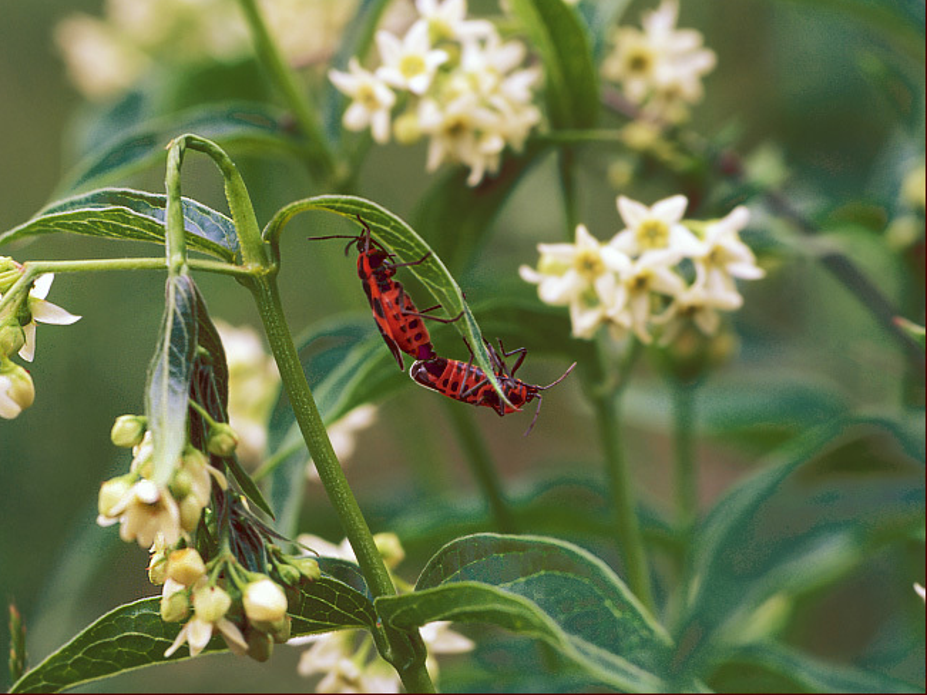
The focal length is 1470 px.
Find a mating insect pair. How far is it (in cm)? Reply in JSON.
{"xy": [417, 338], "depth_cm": 11.4}
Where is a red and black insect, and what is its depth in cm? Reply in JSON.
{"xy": [477, 380], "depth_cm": 11.2}
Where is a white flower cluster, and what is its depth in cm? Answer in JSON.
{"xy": [648, 272], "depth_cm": 12.7}
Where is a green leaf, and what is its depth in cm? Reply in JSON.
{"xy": [128, 222], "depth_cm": 9.8}
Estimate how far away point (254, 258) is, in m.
0.096
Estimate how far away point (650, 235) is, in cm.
13.1
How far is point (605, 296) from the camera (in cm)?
12.6
